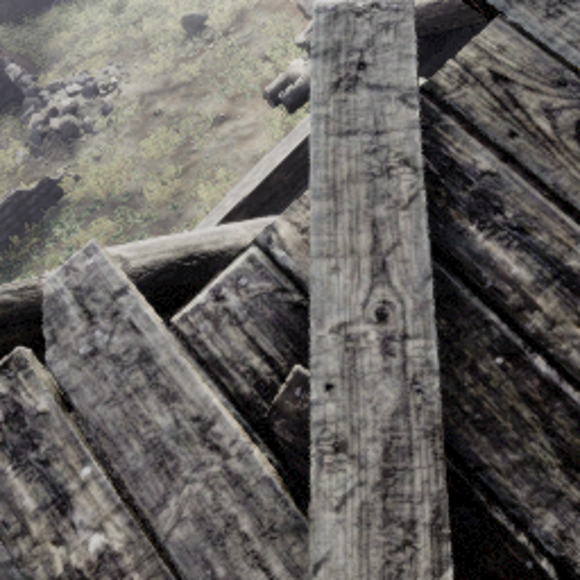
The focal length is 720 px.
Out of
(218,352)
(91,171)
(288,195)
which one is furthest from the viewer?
(91,171)

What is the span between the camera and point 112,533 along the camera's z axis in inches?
90.2

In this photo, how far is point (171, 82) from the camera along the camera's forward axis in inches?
661

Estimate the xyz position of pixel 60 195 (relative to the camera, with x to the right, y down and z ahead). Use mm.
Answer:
(-5010, -2121, 15815)

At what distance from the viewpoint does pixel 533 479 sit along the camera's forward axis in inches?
82.3

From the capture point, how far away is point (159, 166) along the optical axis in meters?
14.9

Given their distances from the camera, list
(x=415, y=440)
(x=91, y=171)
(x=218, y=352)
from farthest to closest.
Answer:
(x=91, y=171)
(x=218, y=352)
(x=415, y=440)

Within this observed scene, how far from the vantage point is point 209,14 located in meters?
17.8

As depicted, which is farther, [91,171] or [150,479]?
[91,171]

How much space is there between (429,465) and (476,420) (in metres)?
0.23

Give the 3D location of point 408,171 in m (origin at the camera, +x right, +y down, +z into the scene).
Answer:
(0.39, -0.39, 2.30)

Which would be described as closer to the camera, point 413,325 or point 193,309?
point 413,325

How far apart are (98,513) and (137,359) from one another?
1.55 feet

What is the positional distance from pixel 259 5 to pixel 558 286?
1648 cm

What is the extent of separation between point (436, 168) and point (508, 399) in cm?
77

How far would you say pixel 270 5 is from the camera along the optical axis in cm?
1679

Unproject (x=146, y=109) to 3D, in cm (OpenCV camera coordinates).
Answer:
(-331, -422, 1646)

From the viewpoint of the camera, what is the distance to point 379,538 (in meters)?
2.00

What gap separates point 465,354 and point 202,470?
0.86m

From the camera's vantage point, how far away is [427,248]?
2210 mm

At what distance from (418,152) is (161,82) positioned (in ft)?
51.4

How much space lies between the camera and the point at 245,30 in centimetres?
1683
